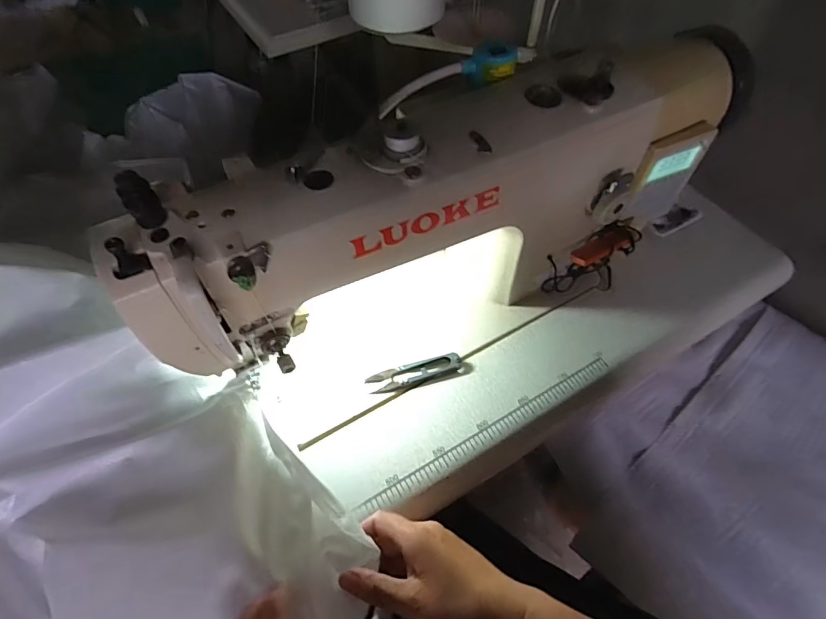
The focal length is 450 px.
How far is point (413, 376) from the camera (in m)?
0.461
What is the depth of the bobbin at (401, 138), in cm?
31.9
